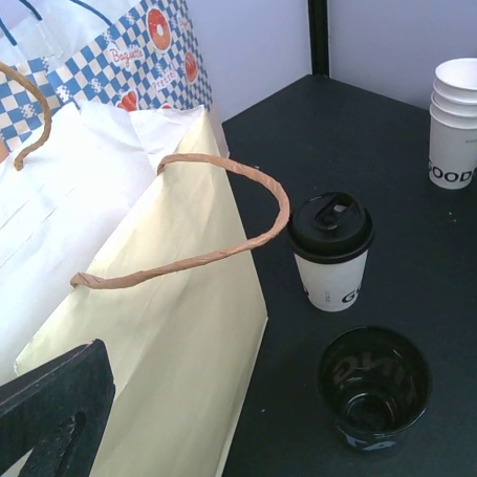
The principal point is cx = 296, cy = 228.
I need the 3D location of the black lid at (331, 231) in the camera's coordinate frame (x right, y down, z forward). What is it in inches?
[1.3, 0.1, 15.3]

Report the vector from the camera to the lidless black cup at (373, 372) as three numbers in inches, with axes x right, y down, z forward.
[2.8, 5.3, 14.9]

